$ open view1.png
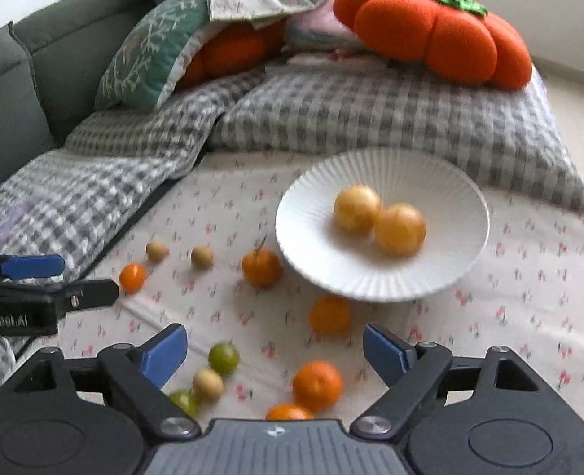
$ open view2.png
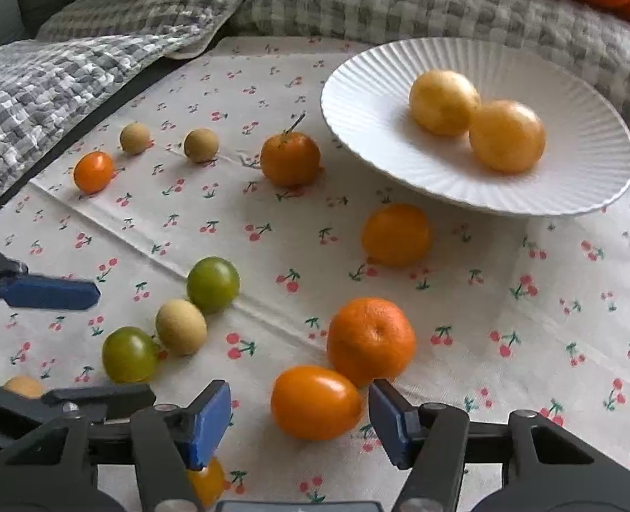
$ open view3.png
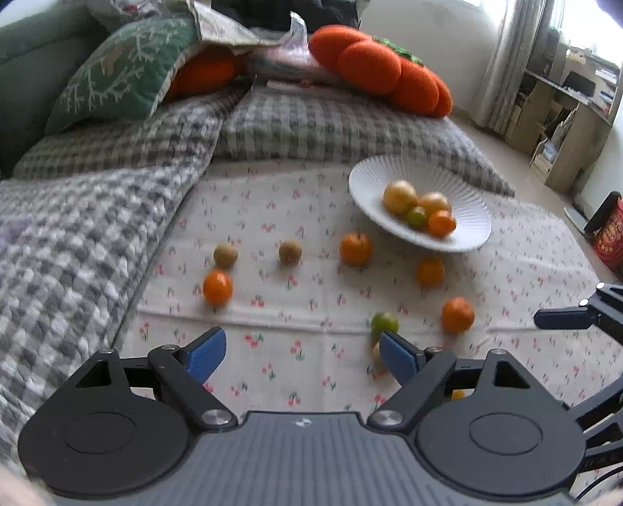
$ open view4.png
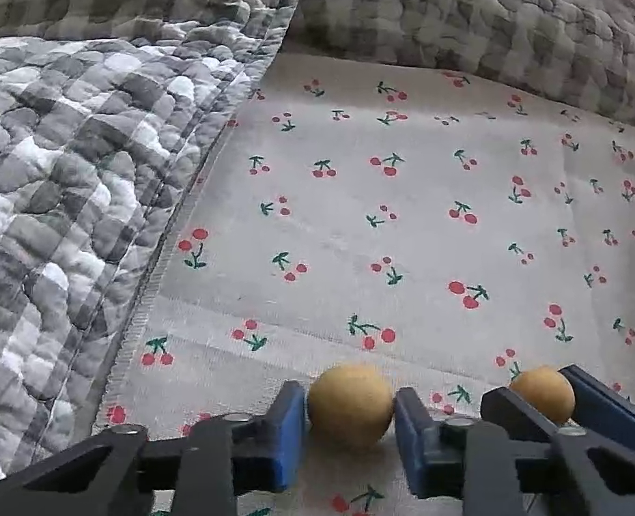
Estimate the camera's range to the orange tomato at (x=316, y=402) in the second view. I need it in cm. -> Maybe 15.2cm.
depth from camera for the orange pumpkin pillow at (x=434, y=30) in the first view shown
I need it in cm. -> 39.0cm or so.
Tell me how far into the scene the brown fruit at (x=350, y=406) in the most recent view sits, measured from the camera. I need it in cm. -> Approximately 14.2cm.
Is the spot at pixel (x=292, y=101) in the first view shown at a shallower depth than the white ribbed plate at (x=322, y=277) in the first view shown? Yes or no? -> no
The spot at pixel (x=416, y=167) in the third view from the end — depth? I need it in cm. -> Depth: 23.2cm.
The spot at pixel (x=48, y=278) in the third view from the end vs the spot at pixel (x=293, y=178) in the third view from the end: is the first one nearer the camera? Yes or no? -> yes
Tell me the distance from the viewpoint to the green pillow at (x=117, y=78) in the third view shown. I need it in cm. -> 36.1cm.
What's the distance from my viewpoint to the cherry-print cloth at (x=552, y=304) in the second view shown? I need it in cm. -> Around 19.7cm.
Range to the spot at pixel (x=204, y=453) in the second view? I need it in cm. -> The depth is 9.0cm.
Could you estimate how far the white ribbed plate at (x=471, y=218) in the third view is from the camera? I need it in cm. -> Around 36.8cm.
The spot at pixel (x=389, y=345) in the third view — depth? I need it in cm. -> It's about 12.7cm away.
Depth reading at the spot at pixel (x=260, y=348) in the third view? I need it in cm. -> Roughly 26.0cm from the viewpoint.
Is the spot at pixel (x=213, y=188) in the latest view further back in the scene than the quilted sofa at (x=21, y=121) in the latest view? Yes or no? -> yes
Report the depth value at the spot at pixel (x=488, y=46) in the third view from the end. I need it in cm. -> 29.9cm, roughly.
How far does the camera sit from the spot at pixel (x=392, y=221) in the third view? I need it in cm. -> Close to 36.5cm.
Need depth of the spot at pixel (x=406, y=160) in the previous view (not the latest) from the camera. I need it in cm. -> Close to 43.5cm.
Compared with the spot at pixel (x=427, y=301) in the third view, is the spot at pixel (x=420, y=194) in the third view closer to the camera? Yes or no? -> no
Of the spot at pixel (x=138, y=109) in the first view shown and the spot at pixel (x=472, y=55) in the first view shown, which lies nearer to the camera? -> The spot at pixel (x=472, y=55) in the first view shown is nearer.
